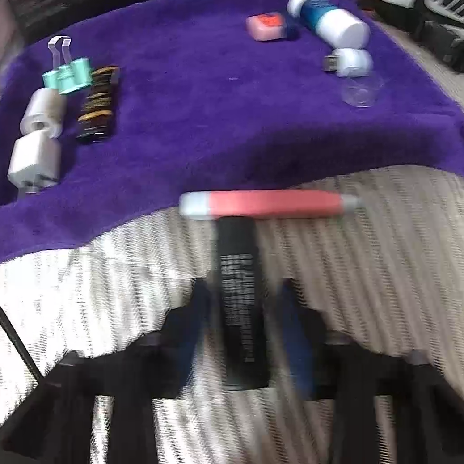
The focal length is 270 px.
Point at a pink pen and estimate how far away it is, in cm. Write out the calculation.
Pixel: (290, 203)
Edge pixels: (269, 190), (270, 217)
Span in pixels = √((270 - 269)² + (217 - 190)²) = 27 px
Real span ≈ 1.3 cm
Depth = focal length × real span / span in pixels = 270 × 1.3 / 27 = 13.0 cm
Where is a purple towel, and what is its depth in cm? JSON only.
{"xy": [216, 108], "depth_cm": 16.7}
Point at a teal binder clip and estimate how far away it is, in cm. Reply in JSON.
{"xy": [69, 76], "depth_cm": 17.2}
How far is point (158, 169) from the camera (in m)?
0.11
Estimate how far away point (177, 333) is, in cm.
8.2
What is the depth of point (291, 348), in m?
0.09
